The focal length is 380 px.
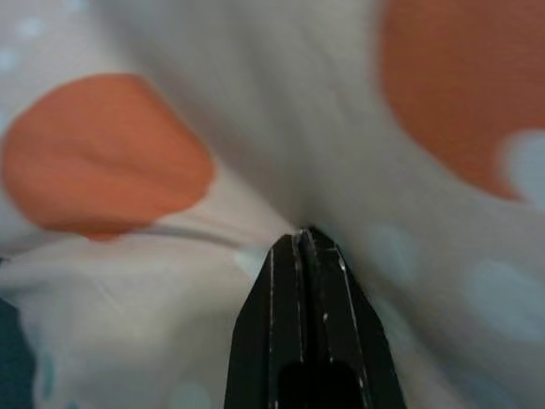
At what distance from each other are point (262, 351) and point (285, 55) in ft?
0.180

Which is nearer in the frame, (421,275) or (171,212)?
(421,275)

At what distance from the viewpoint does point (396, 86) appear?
6.3cm

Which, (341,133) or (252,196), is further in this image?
(252,196)

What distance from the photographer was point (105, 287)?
0.349ft

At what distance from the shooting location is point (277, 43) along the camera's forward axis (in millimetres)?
74

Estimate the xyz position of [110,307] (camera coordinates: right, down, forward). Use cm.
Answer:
(-4.4, 2.8, 10.4)

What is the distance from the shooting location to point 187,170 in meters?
0.109

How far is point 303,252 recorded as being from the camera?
3.31 inches

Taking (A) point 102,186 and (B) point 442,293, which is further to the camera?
(A) point 102,186

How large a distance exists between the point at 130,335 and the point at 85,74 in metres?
0.076

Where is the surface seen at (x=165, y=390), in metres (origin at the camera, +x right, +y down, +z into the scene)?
(-0.026, 0.045, 0.094)

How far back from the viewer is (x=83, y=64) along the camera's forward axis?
11.5cm

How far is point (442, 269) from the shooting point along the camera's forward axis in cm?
7.0

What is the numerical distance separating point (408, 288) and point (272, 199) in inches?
1.68

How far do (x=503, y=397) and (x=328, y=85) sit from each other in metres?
0.066

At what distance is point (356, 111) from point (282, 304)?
1.53 inches

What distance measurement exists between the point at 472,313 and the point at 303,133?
0.046 m

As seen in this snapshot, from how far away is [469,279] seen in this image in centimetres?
6.6

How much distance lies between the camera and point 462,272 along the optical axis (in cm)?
6.7

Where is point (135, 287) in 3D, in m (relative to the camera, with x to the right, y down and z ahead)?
(-0.037, 0.022, 0.105)
